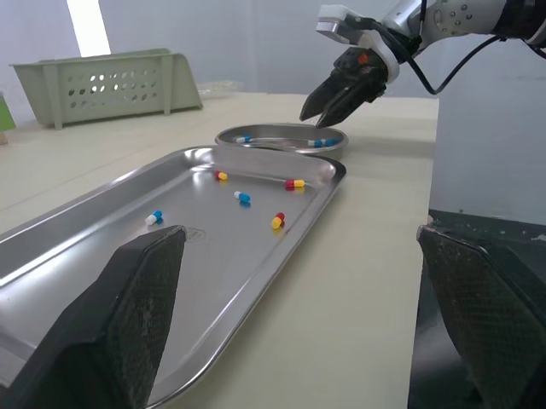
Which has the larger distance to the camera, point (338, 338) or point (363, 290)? Of the pair point (338, 338) and point (363, 290), the one farther out is point (363, 290).
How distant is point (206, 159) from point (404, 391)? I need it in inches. Straight-line distance, point (404, 391) to point (206, 159): 12.8 in.
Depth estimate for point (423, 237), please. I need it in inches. The picture puts point (423, 237) at a depth of 3.9 in.
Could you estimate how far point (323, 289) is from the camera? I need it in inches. From the viewpoint of this photo, point (323, 289) is 8.6 in away.
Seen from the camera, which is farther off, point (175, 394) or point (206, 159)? Comparing how far point (175, 394) and point (206, 159) are from the camera, the farther is point (206, 159).
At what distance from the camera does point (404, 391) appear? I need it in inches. The distance from the camera to point (404, 391) is 6.2 in.
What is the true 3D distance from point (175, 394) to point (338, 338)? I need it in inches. The distance from point (175, 394) to point (338, 338) is 3.5 in.
